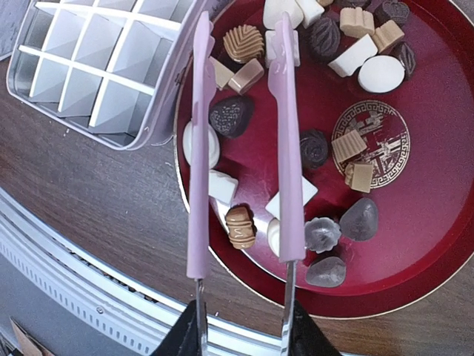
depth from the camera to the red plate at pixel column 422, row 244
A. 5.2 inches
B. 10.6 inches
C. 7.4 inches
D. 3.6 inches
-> C.
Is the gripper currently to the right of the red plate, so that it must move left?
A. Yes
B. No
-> B.
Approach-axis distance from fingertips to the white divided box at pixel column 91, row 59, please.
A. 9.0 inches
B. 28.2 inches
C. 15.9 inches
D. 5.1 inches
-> D.
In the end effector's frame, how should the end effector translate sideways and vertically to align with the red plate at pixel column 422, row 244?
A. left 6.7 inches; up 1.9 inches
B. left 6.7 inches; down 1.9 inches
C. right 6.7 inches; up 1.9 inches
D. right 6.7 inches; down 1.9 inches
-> D.
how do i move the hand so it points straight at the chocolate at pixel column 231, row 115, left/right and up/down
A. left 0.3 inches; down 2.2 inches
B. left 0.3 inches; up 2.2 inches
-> B.
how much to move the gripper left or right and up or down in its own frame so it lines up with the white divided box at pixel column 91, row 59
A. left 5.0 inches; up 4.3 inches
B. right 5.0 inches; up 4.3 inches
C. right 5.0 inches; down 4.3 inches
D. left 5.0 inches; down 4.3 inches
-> A.
